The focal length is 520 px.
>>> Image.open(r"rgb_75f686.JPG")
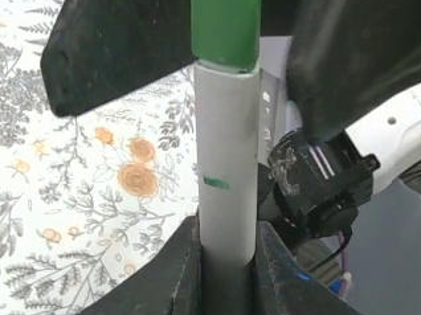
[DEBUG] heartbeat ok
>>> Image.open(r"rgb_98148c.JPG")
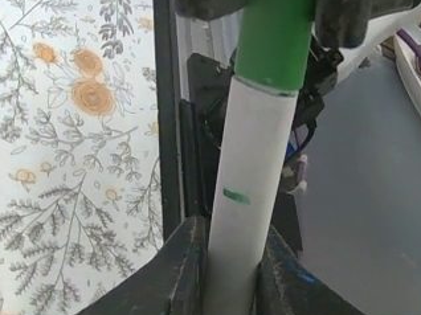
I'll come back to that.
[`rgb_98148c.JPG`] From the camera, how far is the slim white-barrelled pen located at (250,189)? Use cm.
10.7 centimeters, roughly.

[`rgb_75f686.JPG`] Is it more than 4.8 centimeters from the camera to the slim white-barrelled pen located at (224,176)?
yep

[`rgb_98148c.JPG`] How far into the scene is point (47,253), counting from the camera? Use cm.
It's about 36.4 centimeters away.

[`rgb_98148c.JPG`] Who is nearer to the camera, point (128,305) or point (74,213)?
Point (128,305), it seems.

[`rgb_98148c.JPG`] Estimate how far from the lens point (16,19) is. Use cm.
The camera is 46.2 centimeters from point (16,19).

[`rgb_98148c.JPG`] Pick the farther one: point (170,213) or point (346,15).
Point (170,213).

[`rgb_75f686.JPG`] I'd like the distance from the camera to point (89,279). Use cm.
Roughly 40.1 centimeters.

